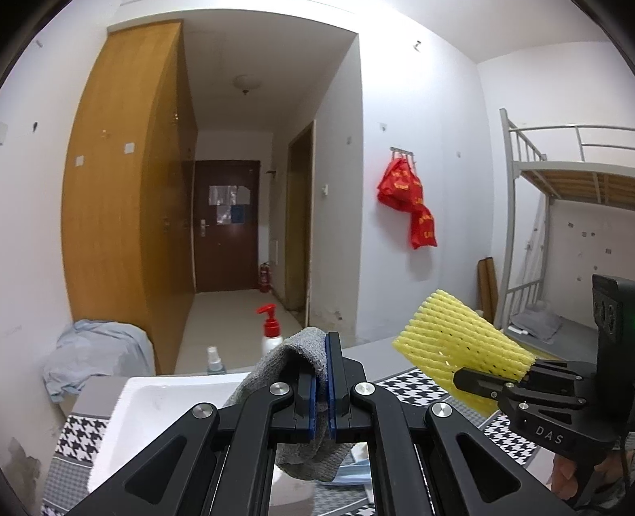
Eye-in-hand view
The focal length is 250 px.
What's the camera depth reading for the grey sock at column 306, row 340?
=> roughly 0.10 metres
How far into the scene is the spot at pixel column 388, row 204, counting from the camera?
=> roughly 1.47 metres
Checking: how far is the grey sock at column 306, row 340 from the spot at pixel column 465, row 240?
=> roughly 2.22 metres
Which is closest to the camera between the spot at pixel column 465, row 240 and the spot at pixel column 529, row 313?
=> the spot at pixel column 529, row 313
